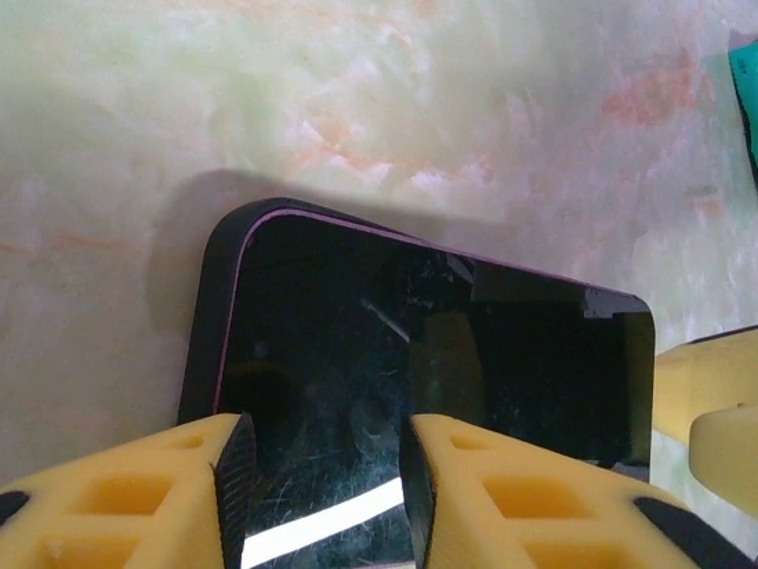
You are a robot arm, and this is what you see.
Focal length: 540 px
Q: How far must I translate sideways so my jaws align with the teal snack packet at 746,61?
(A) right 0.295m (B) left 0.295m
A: A
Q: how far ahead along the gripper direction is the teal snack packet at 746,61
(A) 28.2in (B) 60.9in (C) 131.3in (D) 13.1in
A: D
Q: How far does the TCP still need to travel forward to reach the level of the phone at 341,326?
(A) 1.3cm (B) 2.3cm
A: B
